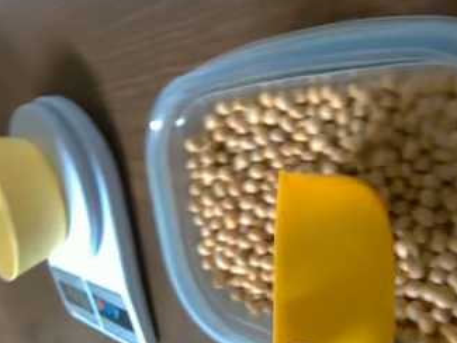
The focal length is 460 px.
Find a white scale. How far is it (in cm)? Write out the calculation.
Position in the image: (93, 262)
Edges: (46, 96), (121, 342)
Apparent size = √((121 - 46)² + (342 - 96)²) = 257 px
True size ≈ 22.1 cm
Distance = focal length × true size / apparent size = 460 × 22.1 / 257 = 39.6 cm
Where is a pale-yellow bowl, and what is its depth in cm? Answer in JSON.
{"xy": [9, 184], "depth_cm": 32.1}
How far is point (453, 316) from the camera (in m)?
0.149
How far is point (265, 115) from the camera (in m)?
0.181
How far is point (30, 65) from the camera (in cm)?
41.8
